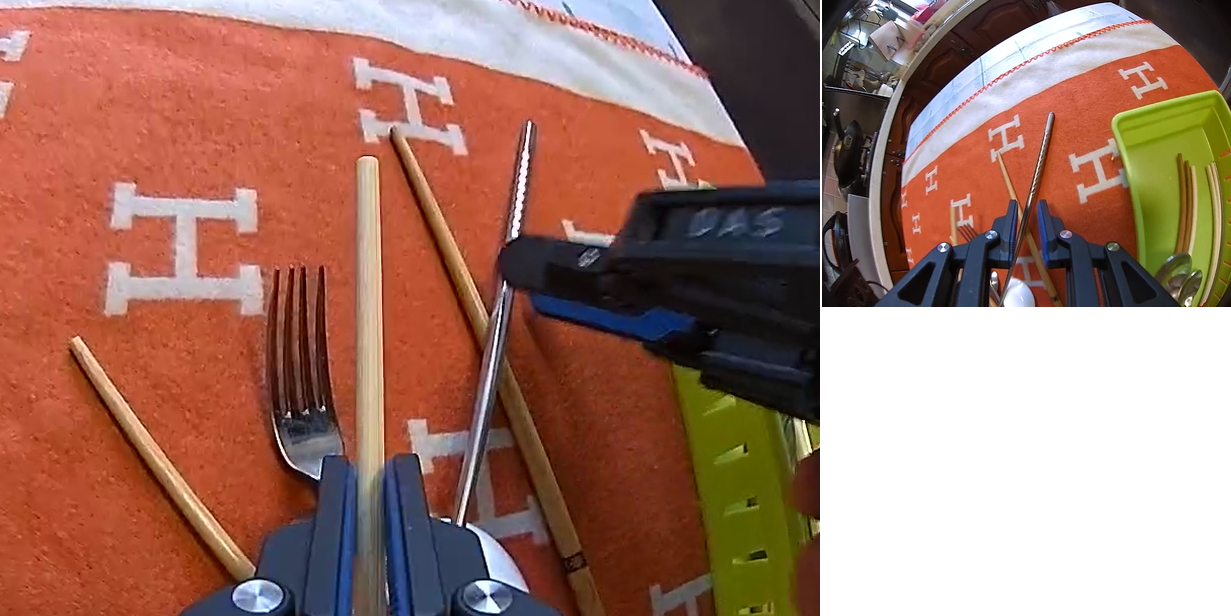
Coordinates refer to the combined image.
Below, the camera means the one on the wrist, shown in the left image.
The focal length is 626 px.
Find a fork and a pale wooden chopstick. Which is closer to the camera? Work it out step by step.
Fork: at (301, 371), depth ~ 17.5 cm
Pale wooden chopstick: at (369, 290), depth ~ 13.4 cm
Comparison: 13.4 < 17.5
Closer: pale wooden chopstick
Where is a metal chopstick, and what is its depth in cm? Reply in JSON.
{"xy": [517, 199], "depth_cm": 23.8}
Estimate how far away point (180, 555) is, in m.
0.143
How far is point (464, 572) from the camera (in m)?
0.089
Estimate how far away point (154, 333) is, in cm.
16.4
